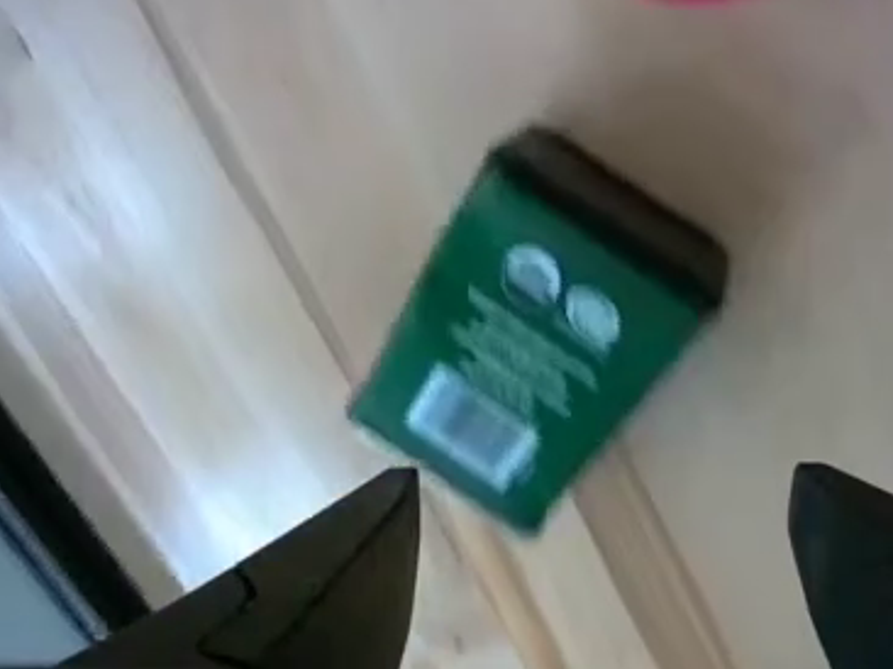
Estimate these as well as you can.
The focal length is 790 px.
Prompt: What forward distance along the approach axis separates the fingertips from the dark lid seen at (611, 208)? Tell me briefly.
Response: The dark lid seen at (611, 208): 6.9 centimeters.

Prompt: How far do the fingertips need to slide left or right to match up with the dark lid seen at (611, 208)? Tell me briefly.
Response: It comes to 0.6 centimeters right.

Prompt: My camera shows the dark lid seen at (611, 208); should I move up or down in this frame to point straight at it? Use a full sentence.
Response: It has to go up to point at the dark lid seen at (611, 208).

